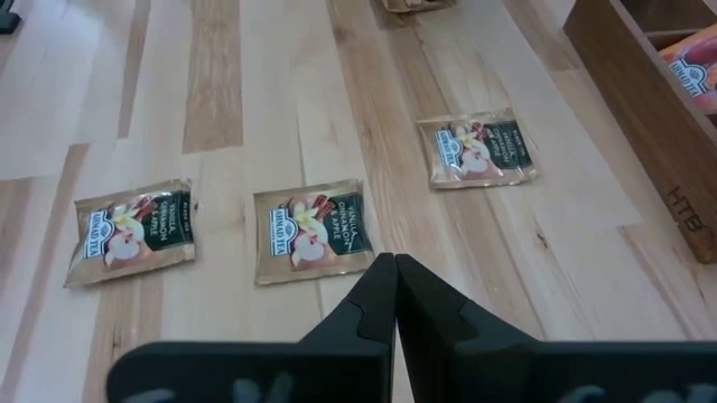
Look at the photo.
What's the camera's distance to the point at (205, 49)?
33.4 centimetres.
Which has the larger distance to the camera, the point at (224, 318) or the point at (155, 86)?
The point at (155, 86).
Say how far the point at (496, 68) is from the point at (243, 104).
21.9 centimetres.
